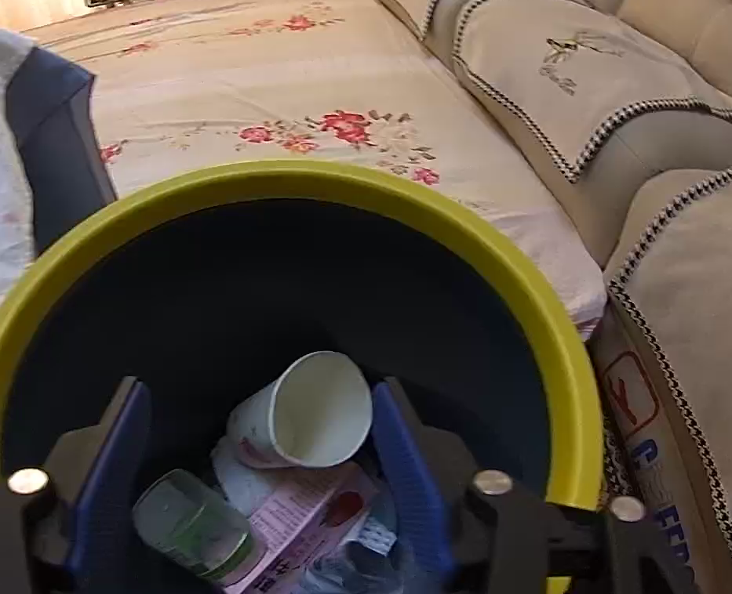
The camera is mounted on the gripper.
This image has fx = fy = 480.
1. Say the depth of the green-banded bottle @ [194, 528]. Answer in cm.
23.1
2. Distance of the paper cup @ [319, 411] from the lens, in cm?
27.5
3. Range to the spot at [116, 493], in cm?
8.0
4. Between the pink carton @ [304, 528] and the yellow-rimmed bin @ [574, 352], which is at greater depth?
pink carton
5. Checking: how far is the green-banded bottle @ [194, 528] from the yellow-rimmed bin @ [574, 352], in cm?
20.9
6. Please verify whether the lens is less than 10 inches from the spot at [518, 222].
No.
